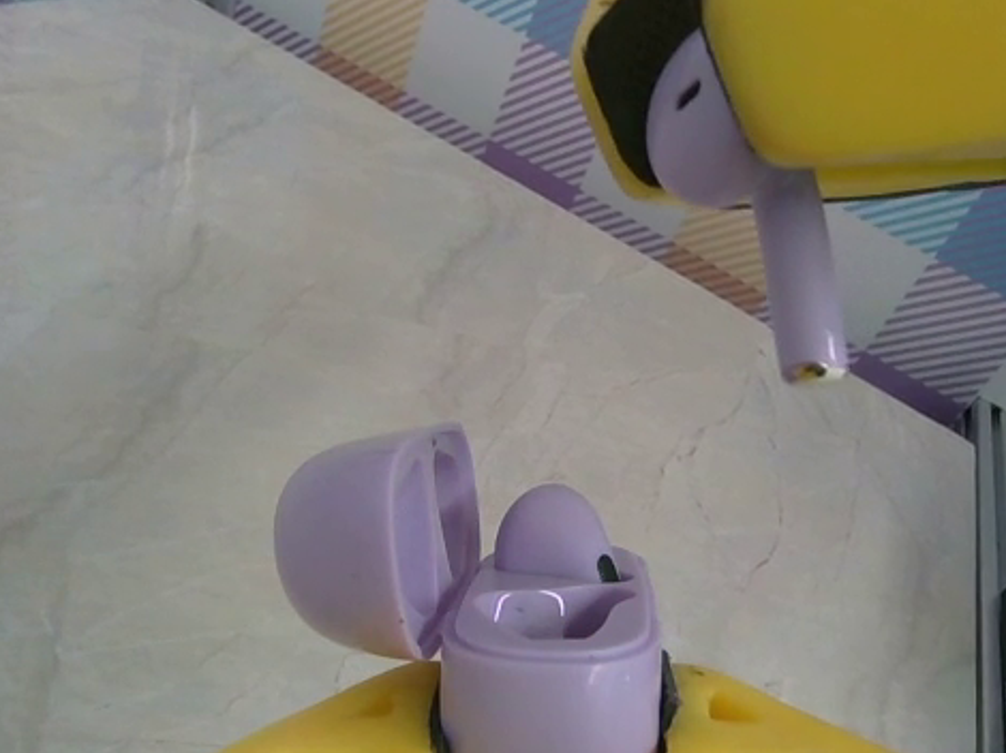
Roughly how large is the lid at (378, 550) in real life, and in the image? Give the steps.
Actual size ≈ 2.0 cm
Edge pixels: (365, 441), (392, 655)
Size in pixels = √((392 - 365)² + (655 - 441)²) = 216 px
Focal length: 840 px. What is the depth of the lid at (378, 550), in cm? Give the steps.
Distance = focal length · actual size / size in pixels = 840 · 2.0 / 216 = 7.8 cm
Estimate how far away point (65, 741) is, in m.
0.24
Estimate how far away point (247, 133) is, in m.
0.54
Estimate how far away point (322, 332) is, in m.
0.42
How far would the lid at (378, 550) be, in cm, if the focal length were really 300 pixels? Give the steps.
Distance = focal length · actual size / size in pixels = 300 · 2.0 / 216 = 2.8 cm
